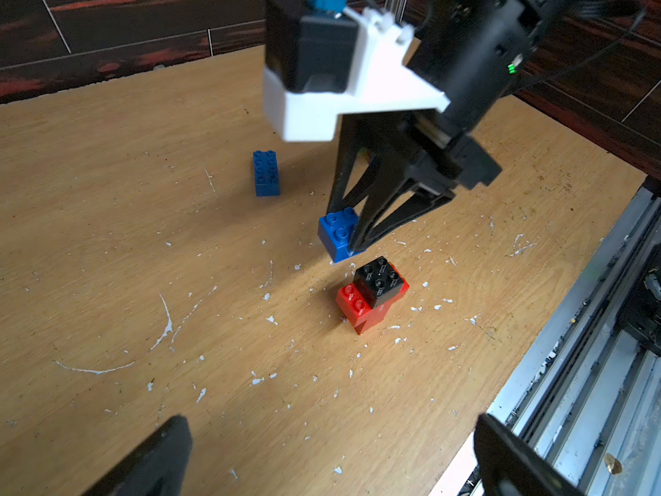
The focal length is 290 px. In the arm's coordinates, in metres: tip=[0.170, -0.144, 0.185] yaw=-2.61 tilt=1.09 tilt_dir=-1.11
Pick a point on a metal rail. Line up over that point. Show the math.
Metal rail: at (619, 360)
Where the gripper would land: (296, 461)
Gap right in the picture ≈ 0.362 m
Gap up in the picture ≈ 0.090 m
Picture right, in the arm's axes = (cos(yaw), sin(yaw)) = (cos(-2.61), sin(-2.61)) = (-0.862, -0.507)
Picture up, in the arm's axes = (-sin(yaw), cos(yaw)) = (0.507, -0.862)
Move = gap right × picture right + gap up × picture up = 0.362 × (-0.862, -0.507) + 0.090 × (0.507, -0.862) = (-0.266, -0.261) m
Goal = tip + move = (0.170, -0.144) + (-0.266, -0.261) = (-0.096, -0.405) m
Length of the move = √((-0.266)² + (-0.261)²) = 0.373 m
Lined up to begin with (within 0.02 m)? 0.373 ≥ 0.02, so no
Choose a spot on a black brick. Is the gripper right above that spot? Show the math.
Black brick: at (378, 278)
Where the gripper would land: (296, 461)
Gap right in the picture ≈ 0.060 m
Gap up in the picture ≈ 0.119 m
Picture right, in the arm's axes = (cos(yaw), sin(yaw)) = (cos(-2.61), sin(-2.61)) = (-0.862, -0.507)
Picture up, in the arm's axes = (-sin(yaw), cos(yaw)) = (0.507, -0.862)
Move = gap right × picture right + gap up × picture up = 0.060 × (-0.862, -0.507) + 0.119 × (0.507, -0.862) = (0.009, -0.133) m
Goal = tip + move = (0.170, -0.144) + (0.009, -0.133) = (0.179, -0.277) m
Length of the move = √(0.009² + (-0.133)²) = 0.133 m
Lined up (within 0.02 m)? 0.133 ≥ 0.02, so no
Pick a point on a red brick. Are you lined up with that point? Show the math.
Red brick: at (350, 304)
Where the gripper would land: (296, 461)
Gap right in the picture ≈ 0.040 m
Gap up in the picture ≈ 0.108 m
Picture right, in the arm's axes = (cos(yaw), sin(yaw)) = (cos(-2.61), sin(-2.61)) = (-0.862, -0.507)
Picture up, in the arm's axes = (-sin(yaw), cos(yaw)) = (0.507, -0.862)
Move = gap right × picture right + gap up × picture up = 0.040 × (-0.862, -0.507) + 0.108 × (0.507, -0.862) = (0.020, -0.113) m
Goal = tip + move = (0.170, -0.144) + (0.020, -0.113) = (0.190, -0.257) m
Length of the move = √(0.020² + (-0.113)²) = 0.115 m
Lined up (within 0.02 m)? 0.115 ≥ 0.02, so no
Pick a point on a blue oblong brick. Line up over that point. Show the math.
Blue oblong brick: at (266, 174)
Where the gripper would land: (296, 461)
Gap right in the picture ≈ -0.056 m
Gap up in the picture ≈ 0.299 m
Picture right, in the arm's axes = (cos(yaw), sin(yaw)) = (cos(-2.61), sin(-2.61)) = (-0.862, -0.507)
Picture up, in the arm's axes = (-sin(yaw), cos(yaw)) = (0.507, -0.862)
Move = gap right × picture right + gap up × picture up = -0.056 × (-0.862, -0.507) + 0.299 × (0.507, -0.862) = (0.200, -0.229) m
Goal = tip + move = (0.170, -0.144) + (0.200, -0.229) = (0.370, -0.373) m
Length of the move = √(0.200² + (-0.229)²) = 0.304 m
Lined up to begin with (within 0.02 m)? 0.304 ≥ 0.02, so no
